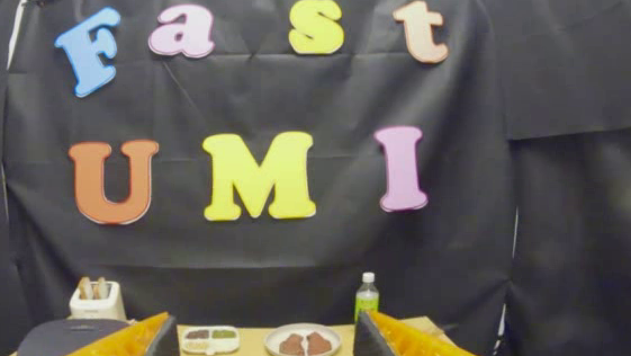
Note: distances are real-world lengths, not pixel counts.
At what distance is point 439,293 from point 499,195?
45.6cm

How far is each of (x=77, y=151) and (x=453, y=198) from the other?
1314 millimetres

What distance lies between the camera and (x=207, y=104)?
3.734 feet

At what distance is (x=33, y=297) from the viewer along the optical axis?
93.8cm

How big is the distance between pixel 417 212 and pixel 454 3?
3.352ft

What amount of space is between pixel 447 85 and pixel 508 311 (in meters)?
1.00

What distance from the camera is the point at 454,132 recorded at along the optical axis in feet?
4.09

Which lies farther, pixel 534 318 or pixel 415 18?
pixel 415 18

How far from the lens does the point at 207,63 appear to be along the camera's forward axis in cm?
114.0

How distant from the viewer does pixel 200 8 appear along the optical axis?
114.0cm

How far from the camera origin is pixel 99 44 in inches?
40.84

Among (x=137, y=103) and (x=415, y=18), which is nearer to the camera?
(x=137, y=103)

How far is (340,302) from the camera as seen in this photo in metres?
1.15

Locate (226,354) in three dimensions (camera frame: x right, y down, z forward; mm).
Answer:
(-217, 526, 822)

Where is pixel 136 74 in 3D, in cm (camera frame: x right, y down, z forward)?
(-60.3, -40.7, 108.3)

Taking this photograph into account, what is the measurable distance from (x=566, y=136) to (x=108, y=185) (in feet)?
5.08

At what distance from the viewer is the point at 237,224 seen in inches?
44.36

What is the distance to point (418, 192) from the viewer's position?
119.6cm

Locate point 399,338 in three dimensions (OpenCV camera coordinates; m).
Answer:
(0.034, 0.068, 0.122)

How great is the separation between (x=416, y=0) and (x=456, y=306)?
136.3 cm
